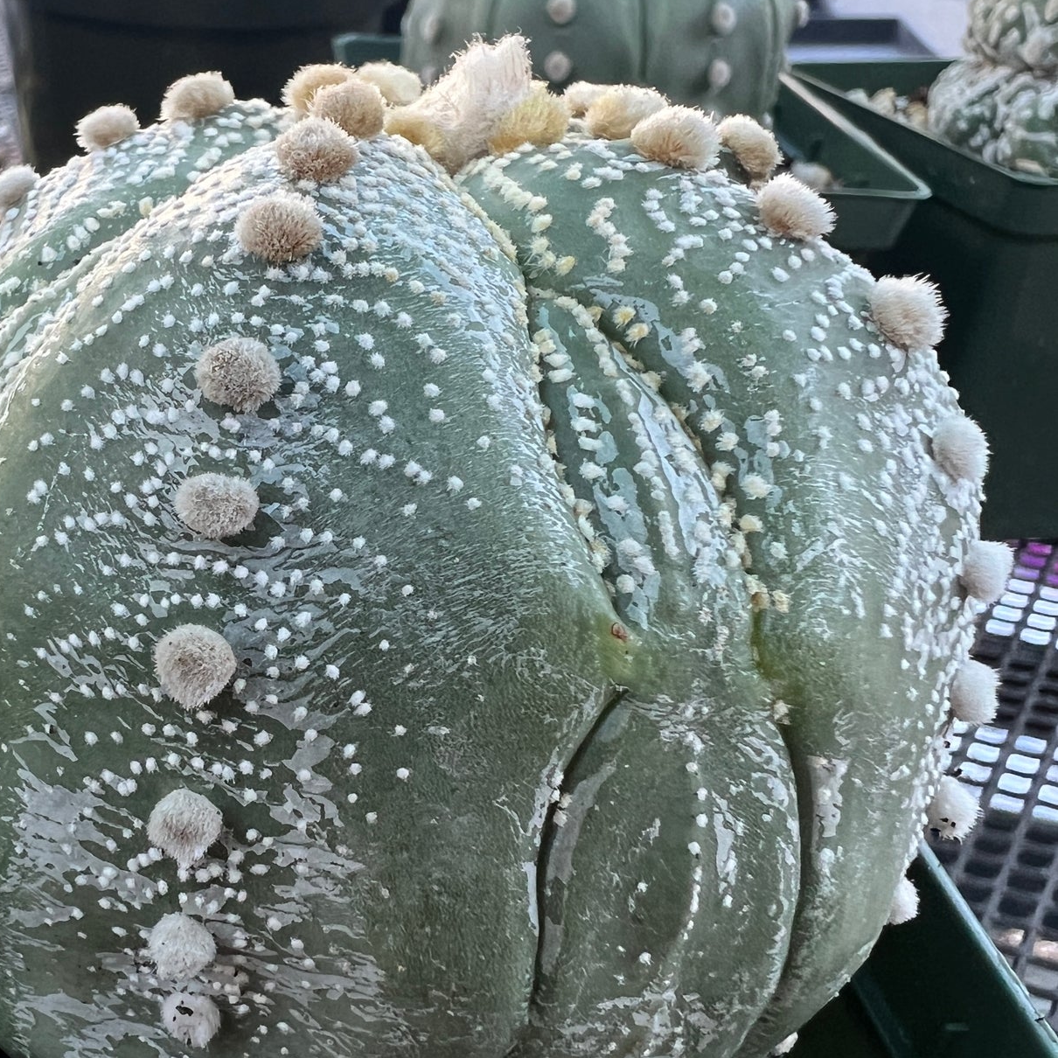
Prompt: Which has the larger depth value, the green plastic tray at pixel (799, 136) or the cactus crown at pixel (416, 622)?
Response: The green plastic tray, by depth.

